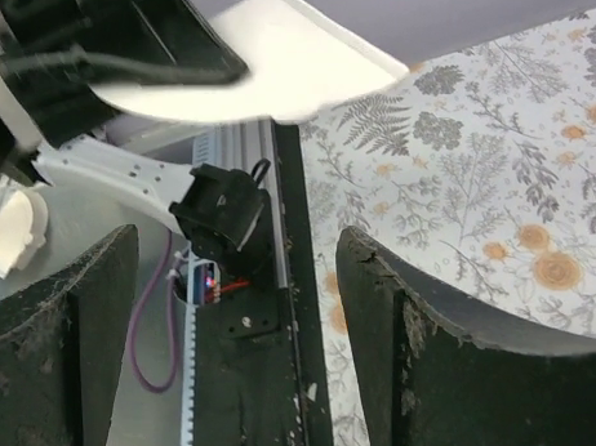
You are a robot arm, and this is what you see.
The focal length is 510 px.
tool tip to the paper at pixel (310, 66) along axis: 0.094 m
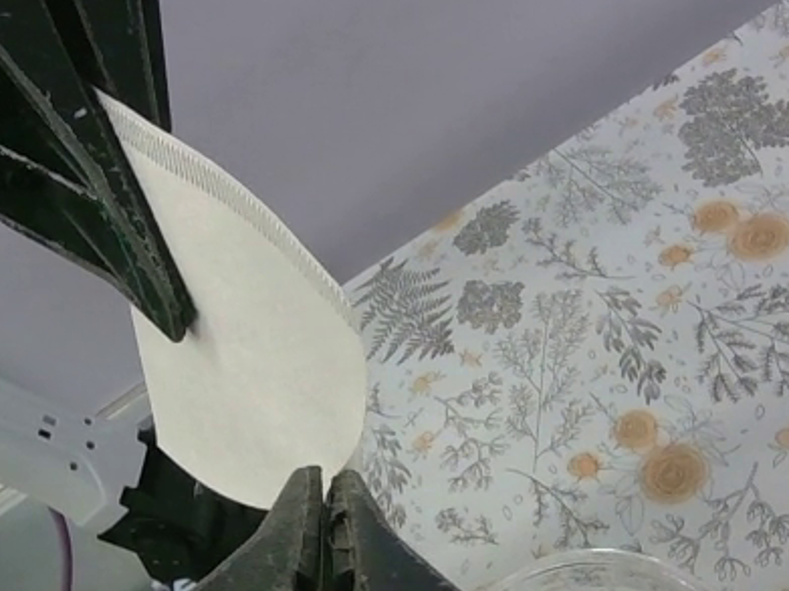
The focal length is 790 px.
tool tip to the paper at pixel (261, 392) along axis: 0.034 m
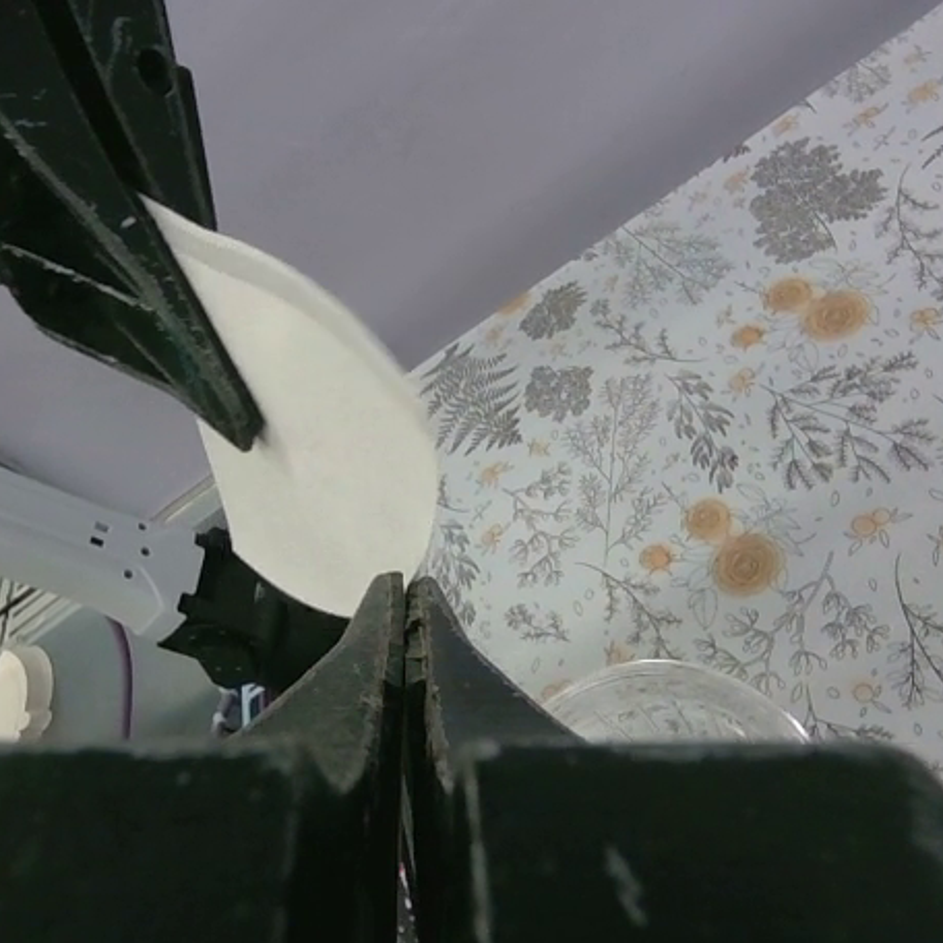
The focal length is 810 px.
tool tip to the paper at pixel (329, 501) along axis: 0.035 m
